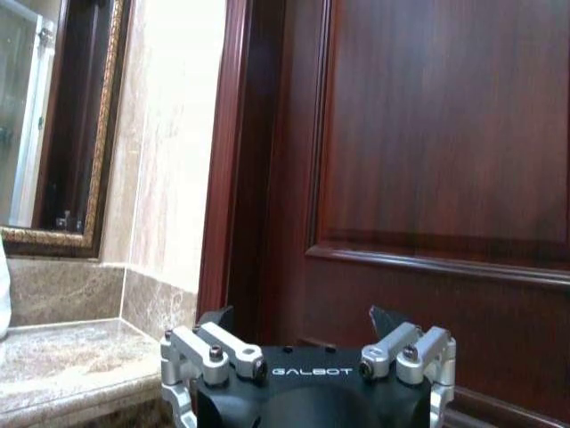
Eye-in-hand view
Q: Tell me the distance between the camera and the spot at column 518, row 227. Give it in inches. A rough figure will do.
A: The depth is 15 inches.
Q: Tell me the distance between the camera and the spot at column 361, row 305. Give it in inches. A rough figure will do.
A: The depth is 20 inches.
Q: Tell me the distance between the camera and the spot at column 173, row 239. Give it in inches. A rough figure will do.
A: The depth is 29 inches.
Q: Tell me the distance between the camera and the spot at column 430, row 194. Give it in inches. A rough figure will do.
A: The depth is 18 inches.
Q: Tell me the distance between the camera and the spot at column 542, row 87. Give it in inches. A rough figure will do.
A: The depth is 15 inches.
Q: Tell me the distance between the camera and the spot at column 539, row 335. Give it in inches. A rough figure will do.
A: The depth is 14 inches.
